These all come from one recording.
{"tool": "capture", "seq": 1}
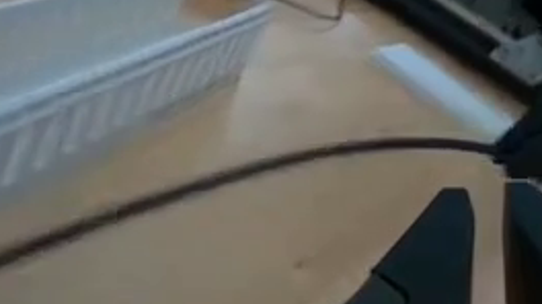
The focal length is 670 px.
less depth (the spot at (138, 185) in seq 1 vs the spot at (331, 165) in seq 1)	the spot at (138, 185) in seq 1
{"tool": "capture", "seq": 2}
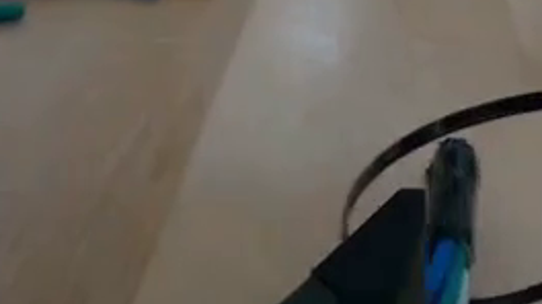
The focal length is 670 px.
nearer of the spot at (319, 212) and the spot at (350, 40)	the spot at (319, 212)
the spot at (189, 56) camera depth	23.3 centimeters
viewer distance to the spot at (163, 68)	22.5 centimeters
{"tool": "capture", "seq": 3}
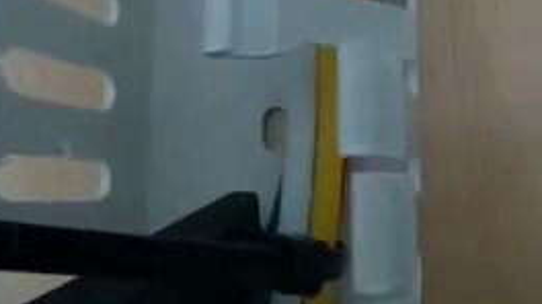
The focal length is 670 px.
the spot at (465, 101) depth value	9.6 centimeters
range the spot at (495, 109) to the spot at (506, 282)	2.5 centimeters
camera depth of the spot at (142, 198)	11.3 centimeters
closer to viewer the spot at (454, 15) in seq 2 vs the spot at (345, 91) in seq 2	the spot at (345, 91) in seq 2
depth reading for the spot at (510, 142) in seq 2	24.5 centimeters
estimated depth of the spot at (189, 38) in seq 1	30.9 centimeters
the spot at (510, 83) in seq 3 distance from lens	9.4 centimeters
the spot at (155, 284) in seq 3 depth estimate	7.8 centimeters
